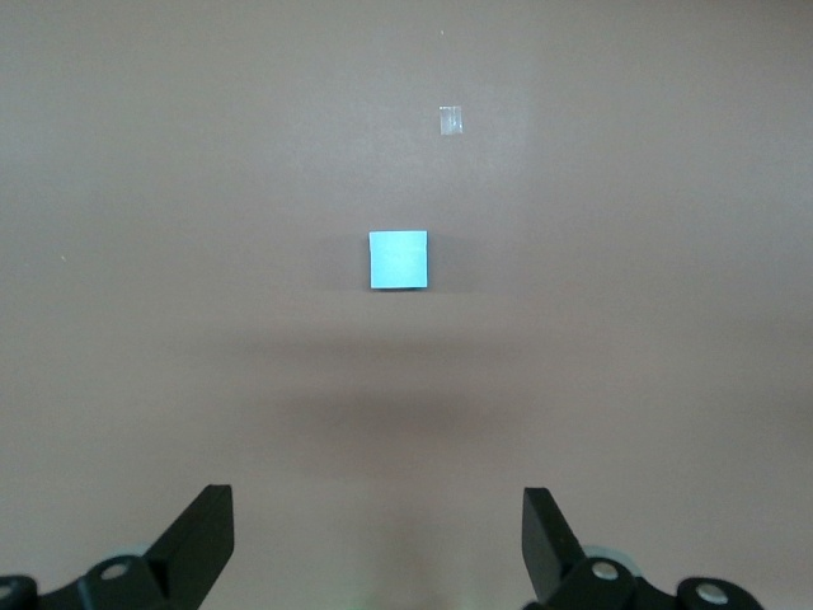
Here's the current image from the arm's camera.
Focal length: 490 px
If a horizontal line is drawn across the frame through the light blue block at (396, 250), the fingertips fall below it.
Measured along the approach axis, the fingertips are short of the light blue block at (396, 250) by 38.6 centimeters.
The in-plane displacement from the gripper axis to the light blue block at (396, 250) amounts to 0.5 centimeters to the left and 9.4 centimeters up.
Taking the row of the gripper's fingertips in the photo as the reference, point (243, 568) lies below it.
